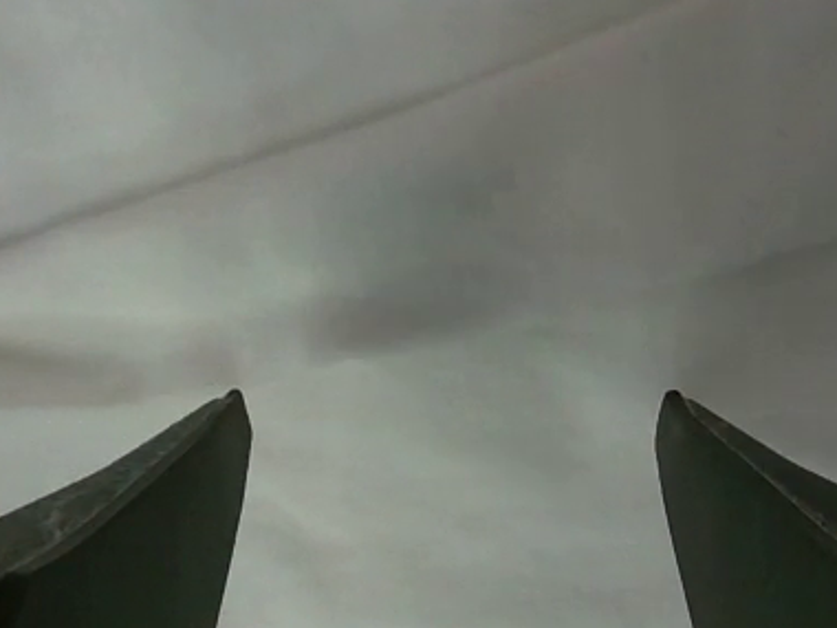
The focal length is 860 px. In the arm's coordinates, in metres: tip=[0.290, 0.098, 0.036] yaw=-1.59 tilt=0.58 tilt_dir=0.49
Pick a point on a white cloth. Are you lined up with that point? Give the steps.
White cloth: at (443, 111)
Going straight down, the gripper lands at: (490, 358)
Error right in the image ~ -0.009 m
Error up in the image ~ 0.049 m
Image right, in the arm's axes = (cos(yaw), sin(yaw)) = (cos(-1.59), sin(-1.59)) = (-0.019, -1.000)
Image up, in the arm's axes = (-sin(yaw), cos(yaw)) = (1.000, -0.019)
Move = error right * image right + error up * image up = -0.009 * (-0.019, -1.000) + 0.049 * (1.000, -0.019) = (0.049, 0.008) m
New position = tip + move = (0.290, 0.098) + (0.049, 0.008) = (0.339, 0.106) m
Distance to move = sqrt(0.049**2 + 0.008**2) = 0.050 m
Lined up (within 0.02 m)? 0.050 >= 0.02, so no
